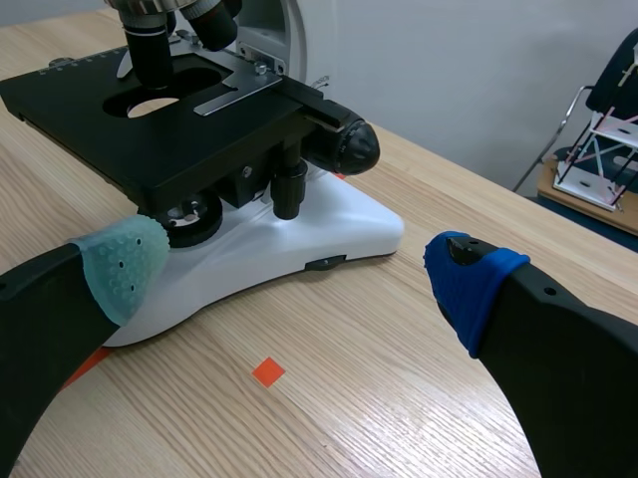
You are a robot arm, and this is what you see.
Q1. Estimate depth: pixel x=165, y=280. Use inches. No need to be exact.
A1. 11 in

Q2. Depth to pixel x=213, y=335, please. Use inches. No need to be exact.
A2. 13 in

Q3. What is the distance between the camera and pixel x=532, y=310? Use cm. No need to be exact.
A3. 8 cm

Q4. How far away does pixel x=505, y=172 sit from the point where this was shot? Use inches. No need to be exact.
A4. 55 in

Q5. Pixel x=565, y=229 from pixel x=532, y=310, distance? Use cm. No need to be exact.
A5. 48 cm

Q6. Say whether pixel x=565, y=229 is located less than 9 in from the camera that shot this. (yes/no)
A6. No

